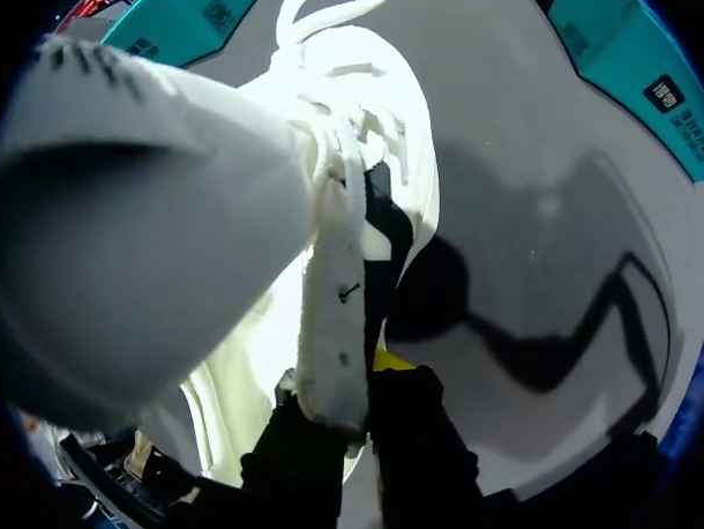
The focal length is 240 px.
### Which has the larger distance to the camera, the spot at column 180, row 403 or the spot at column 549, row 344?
the spot at column 180, row 403

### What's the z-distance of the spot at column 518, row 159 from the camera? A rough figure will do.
about 13 cm

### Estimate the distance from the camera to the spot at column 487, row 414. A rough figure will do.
about 14 cm

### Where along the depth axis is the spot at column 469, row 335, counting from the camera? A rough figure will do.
about 14 cm

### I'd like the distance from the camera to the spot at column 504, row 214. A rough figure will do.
about 13 cm

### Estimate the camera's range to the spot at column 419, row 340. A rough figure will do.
about 15 cm

